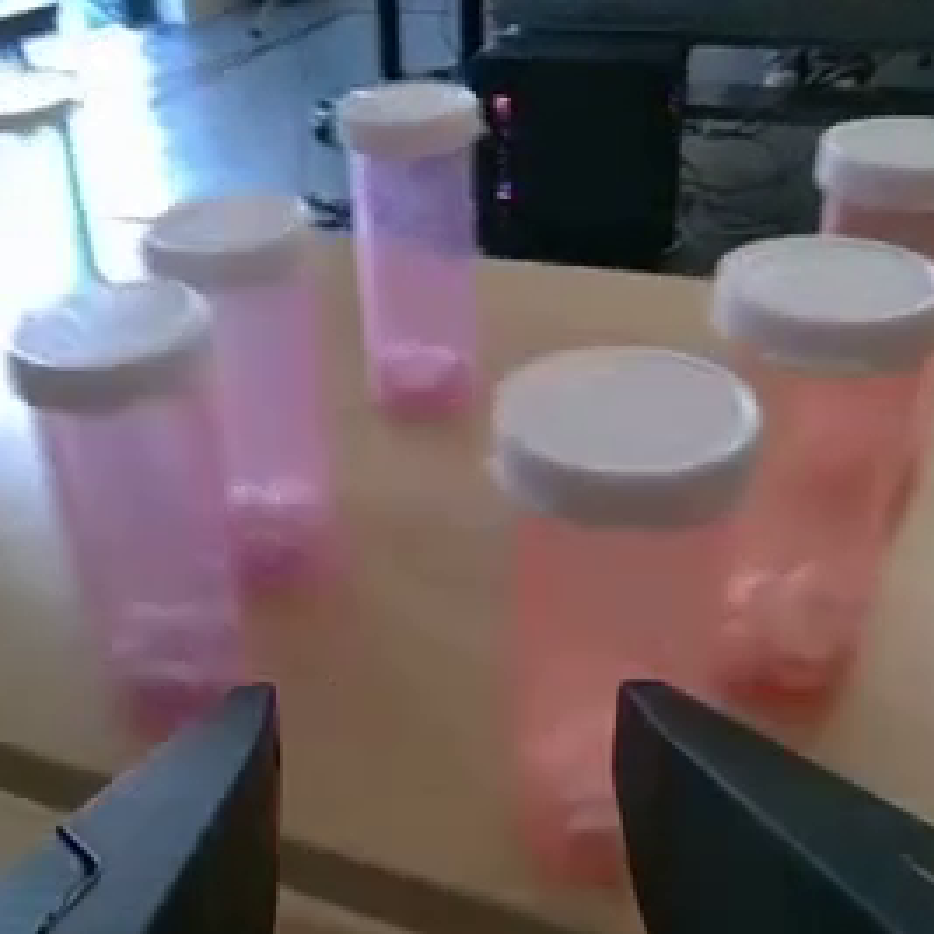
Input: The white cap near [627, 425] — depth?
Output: 11.2 cm
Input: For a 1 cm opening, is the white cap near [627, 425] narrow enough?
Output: no
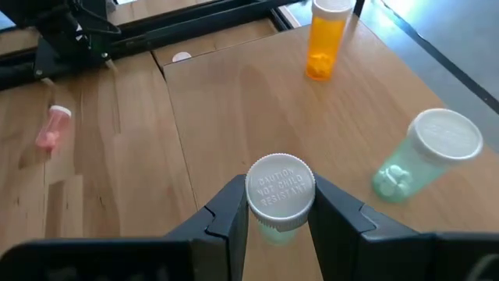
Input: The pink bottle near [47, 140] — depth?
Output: 36.1 cm
